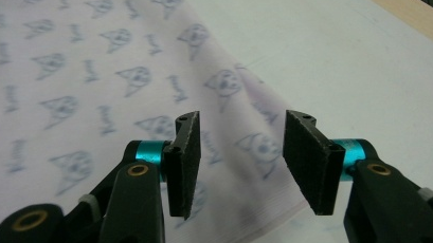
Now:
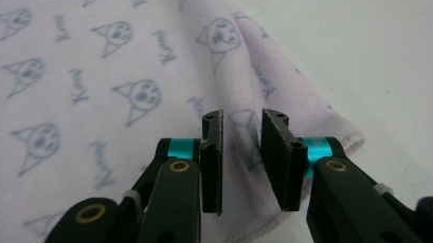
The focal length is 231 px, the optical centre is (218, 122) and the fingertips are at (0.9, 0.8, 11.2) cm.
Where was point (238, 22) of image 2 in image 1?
[239, 72]
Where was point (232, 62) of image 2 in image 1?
[236, 103]
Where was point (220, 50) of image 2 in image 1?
[226, 94]
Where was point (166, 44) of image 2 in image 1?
[179, 87]
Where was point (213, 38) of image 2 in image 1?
[220, 85]
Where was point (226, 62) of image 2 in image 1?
[231, 103]
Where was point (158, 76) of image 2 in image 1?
[172, 113]
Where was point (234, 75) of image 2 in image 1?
[238, 112]
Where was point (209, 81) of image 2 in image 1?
[216, 118]
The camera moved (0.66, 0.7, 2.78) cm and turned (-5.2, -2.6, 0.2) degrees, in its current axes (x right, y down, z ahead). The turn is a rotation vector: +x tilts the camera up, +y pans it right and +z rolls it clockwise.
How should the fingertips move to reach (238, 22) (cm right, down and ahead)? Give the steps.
Same point in image 1: (239, 72)
Lens distortion: small
Without the rotation = (239, 72) rotated by (5.2, 2.6, -0.2) degrees = (250, 49)
Disparity in y = 49 − 22 = 27 px
Pixels from centre = 49 − 122 = -73 px
Depth = (focal length × move down − pixels from centre × move ahead) ÷ disparity = (231 × 0.7 − (-73) × 2.78) ÷ 27 = (161.7 − (-202.94)) ÷ 27 = 364.64 ÷ 27 = 13.5 cm
Right of the camera = (x − centre x) × depth ÷ focal length = (238 − 218) × 13.5 ÷ 231 = 1.2 cm
Down from the camera = (y − centre y) × depth ÷ focal length = (22 − 122) × 13.5 ÷ 231 = -5.8 cm
From the fingertips = (right, down, depth) − fingertips = (1.2, -5.8, 13.5) − (0.9, 0.8, 11.2) = (0.3, -6.6, 2.3) cm
Would closing now pinch that exact spot? no
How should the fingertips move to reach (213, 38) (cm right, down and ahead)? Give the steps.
Same point in image 1: (220, 85)
Lens distortion: small
Without the rotation = (220, 85) rotated by (5.2, 2.6, -0.2) degrees = (230, 63)
Disparity in y = 63 − 38 = 25 px
Pixels from centre = 63 − 122 = -59 px
Depth = (focal length × move down − pixels from centre × move ahead) ÷ disparity = (231 × 0.7 − (-59) × 2.78) ÷ 25 = (161.7 − (-164.02)) ÷ 25 = 325.72 ÷ 25 = 13.0 cm
Right of the camera = (x − centre x) × depth ÷ focal length = (213 − 218) × 13.0 ÷ 231 = -0.3 cm
Down from the camera = (y − centre y) × depth ÷ focal length = (38 − 122) × 13.0 ÷ 231 = -4.7 cm
From the fingertips = (right, down, depth) − fingertips = (-0.3, -4.7, 13.0) − (0.9, 0.8, 11.2) = (-1.2, -5.5, 1.8) cm
Would closing now pinch that exact spot? no
